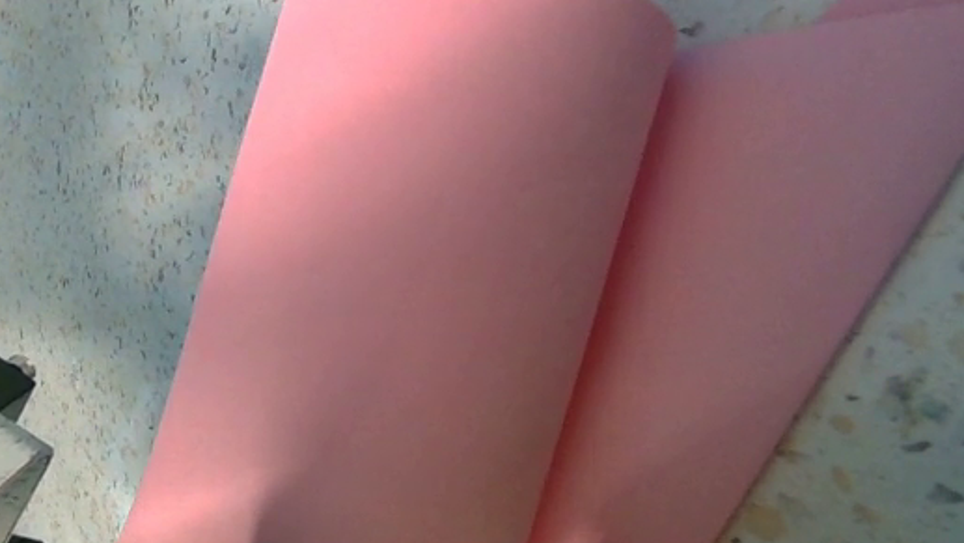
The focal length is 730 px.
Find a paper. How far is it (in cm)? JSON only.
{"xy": [454, 120], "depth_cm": 7.9}
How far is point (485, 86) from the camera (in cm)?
7.8
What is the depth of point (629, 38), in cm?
7.8
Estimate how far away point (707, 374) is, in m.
0.084
